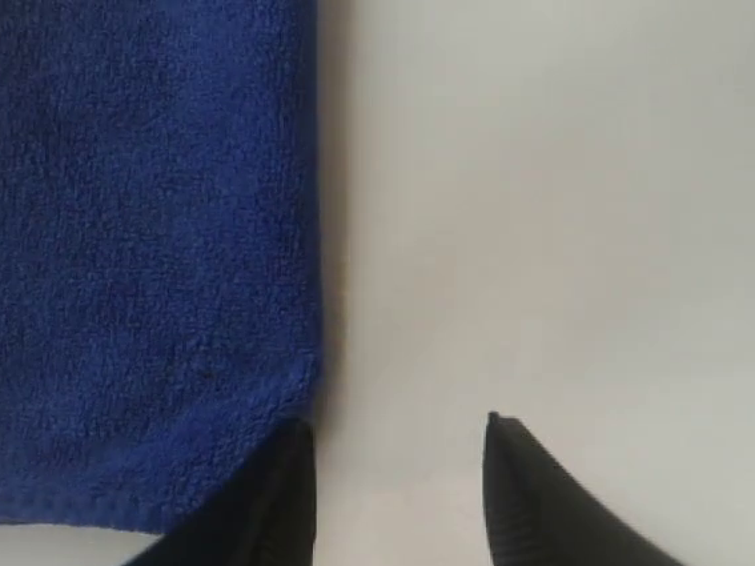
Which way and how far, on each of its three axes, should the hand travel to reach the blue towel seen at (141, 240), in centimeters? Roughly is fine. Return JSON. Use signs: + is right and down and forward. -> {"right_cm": -6, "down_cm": -3, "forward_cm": 6}
